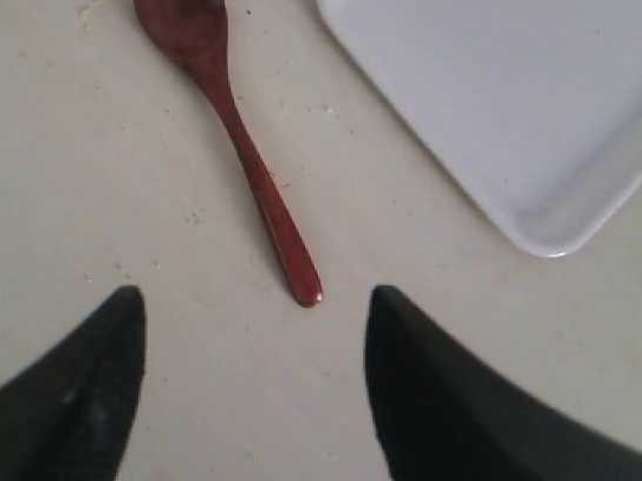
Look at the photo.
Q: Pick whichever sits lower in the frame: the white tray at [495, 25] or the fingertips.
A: the fingertips
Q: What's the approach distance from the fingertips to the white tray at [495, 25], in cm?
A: 22.2
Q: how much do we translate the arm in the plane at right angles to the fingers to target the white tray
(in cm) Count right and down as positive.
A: 13.0, -3.6
